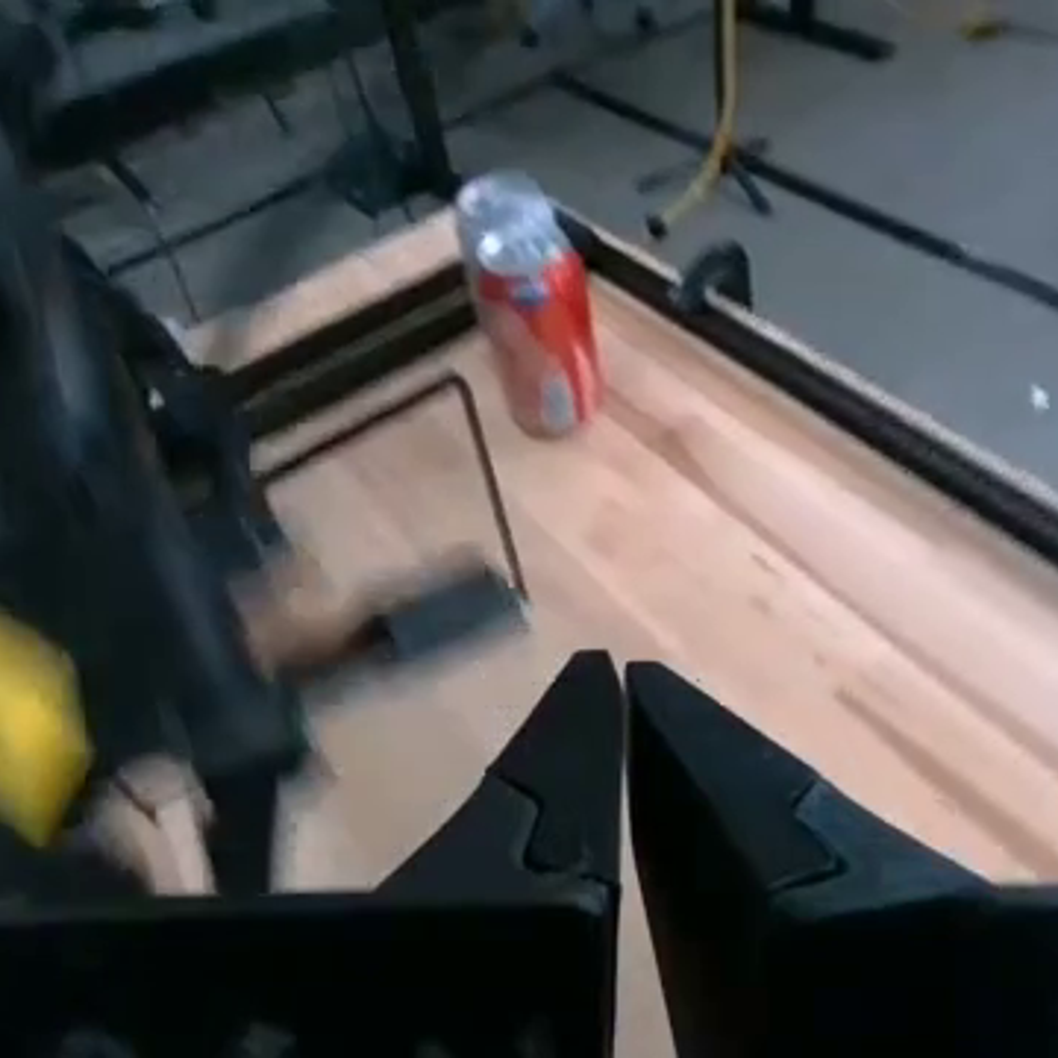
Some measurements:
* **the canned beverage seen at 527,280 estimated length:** 17.8cm
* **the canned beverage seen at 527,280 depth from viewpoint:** 55.2cm
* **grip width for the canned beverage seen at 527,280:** 7.0cm
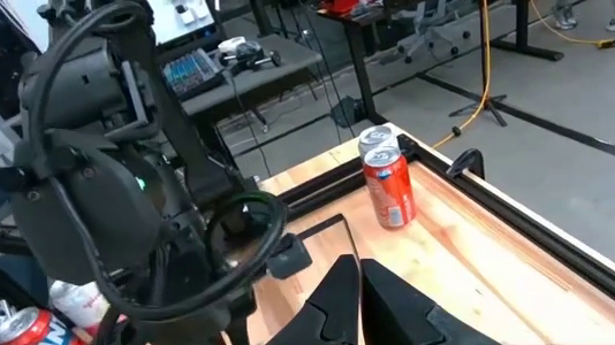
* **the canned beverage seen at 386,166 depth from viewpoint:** 53.7cm
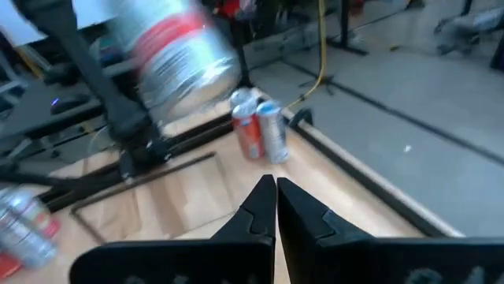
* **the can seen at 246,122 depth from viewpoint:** 54.4cm
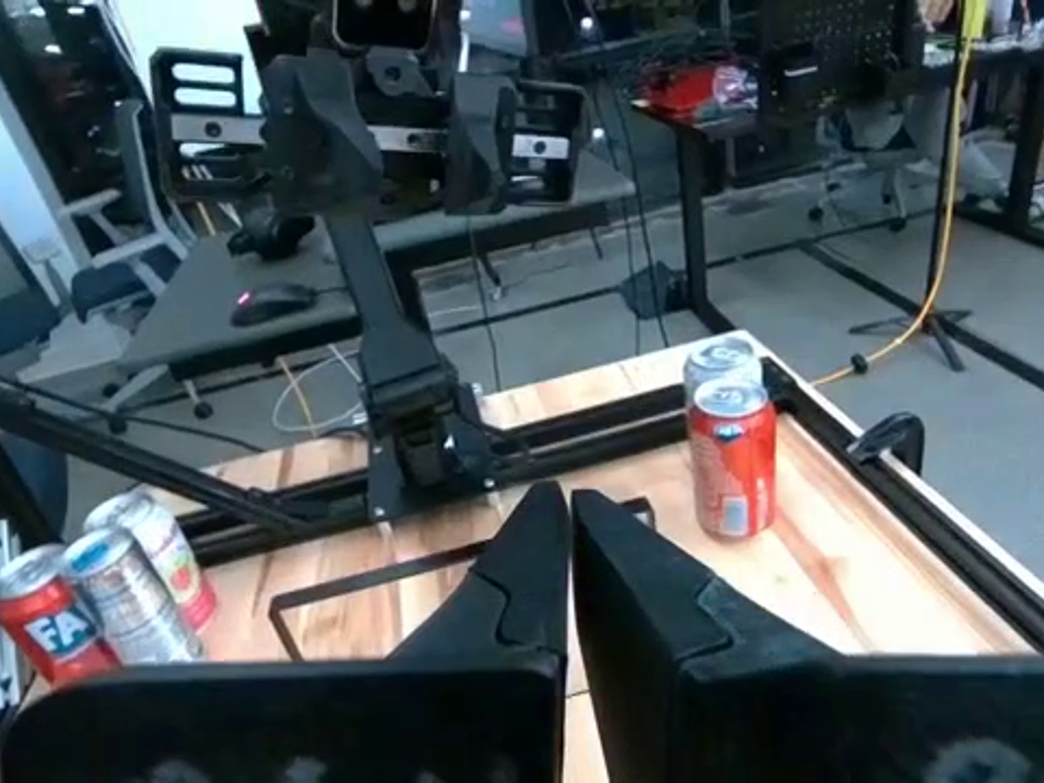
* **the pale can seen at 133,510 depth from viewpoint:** 56.1cm
